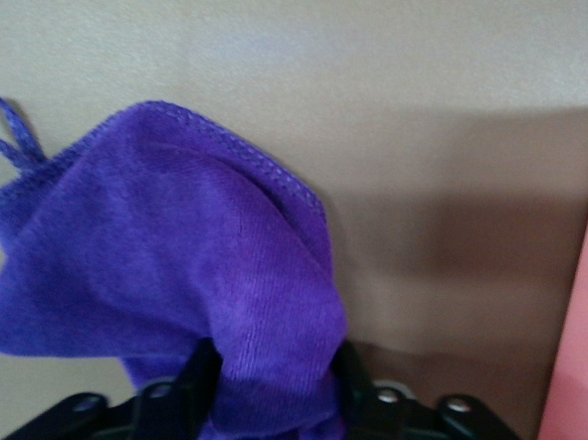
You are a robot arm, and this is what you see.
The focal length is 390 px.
the cloth at (184, 247) camera depth: 4.8 inches
camera-to-point (397, 216) distance: 5.4 inches
point (399, 30) camera depth: 4.9 inches
farther of point (474, 17) and point (554, 362): point (554, 362)
camera range to point (312, 196): 5.2 inches
point (192, 178) range from camera: 4.7 inches
